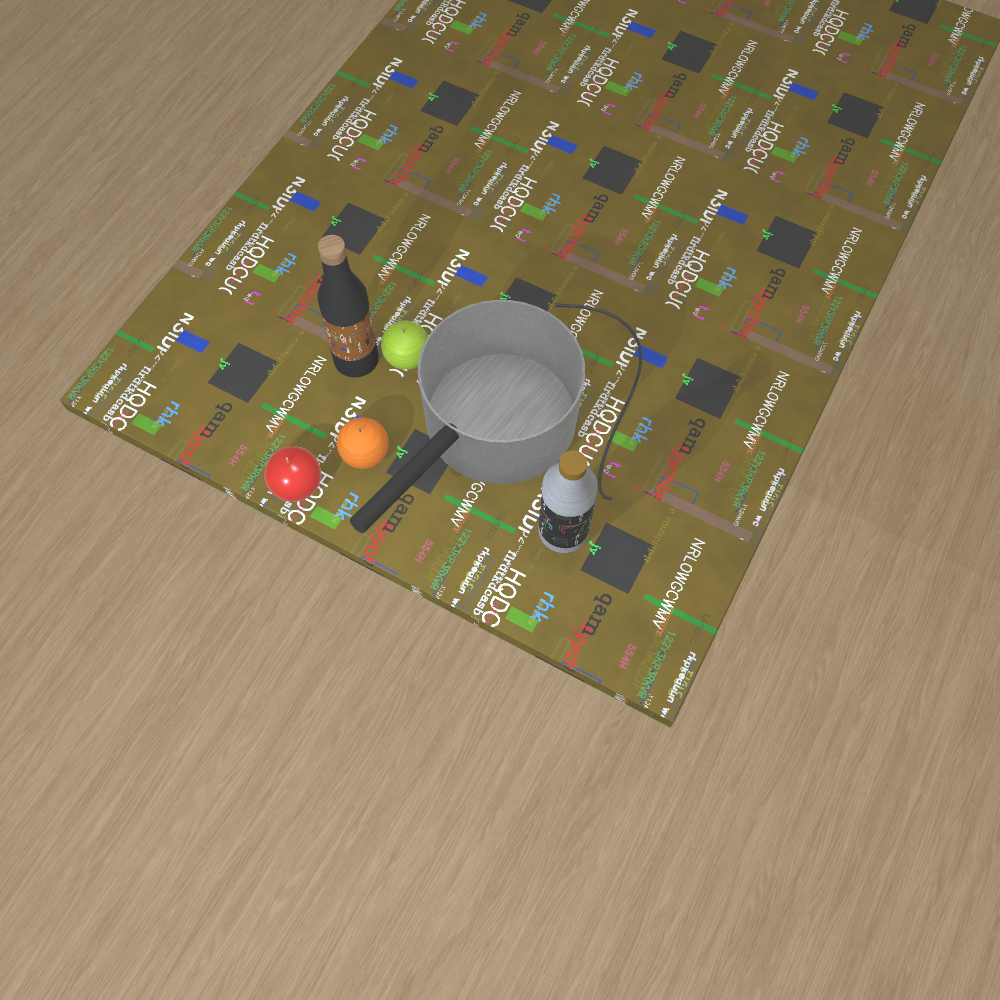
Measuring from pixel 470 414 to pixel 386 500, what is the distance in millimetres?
243

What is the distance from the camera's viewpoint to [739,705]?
207.5 centimetres

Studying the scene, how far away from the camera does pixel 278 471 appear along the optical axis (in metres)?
1.24

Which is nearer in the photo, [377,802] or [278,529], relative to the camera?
[377,802]

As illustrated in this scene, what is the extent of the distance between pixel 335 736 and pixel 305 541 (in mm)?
426

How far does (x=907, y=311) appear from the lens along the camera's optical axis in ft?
8.15

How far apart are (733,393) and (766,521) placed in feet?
0.61

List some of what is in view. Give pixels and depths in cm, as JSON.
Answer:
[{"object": "bottle", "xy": [345, 312], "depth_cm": 124.3}]

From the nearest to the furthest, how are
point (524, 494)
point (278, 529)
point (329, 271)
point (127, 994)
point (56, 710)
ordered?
1. point (329, 271)
2. point (524, 494)
3. point (127, 994)
4. point (56, 710)
5. point (278, 529)

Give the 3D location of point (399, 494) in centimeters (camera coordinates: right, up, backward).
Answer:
(-11.2, 0.6, -115.7)

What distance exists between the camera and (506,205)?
1.50 metres

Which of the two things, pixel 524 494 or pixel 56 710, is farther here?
pixel 56 710

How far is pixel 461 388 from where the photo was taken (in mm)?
1359

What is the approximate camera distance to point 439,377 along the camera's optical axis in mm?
1351

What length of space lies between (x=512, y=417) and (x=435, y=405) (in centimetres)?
10.1

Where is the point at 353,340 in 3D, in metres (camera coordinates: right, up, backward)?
(-0.182, 0.198, -1.295)

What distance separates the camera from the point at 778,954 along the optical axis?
6.171 feet

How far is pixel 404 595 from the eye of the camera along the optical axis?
85.56 inches
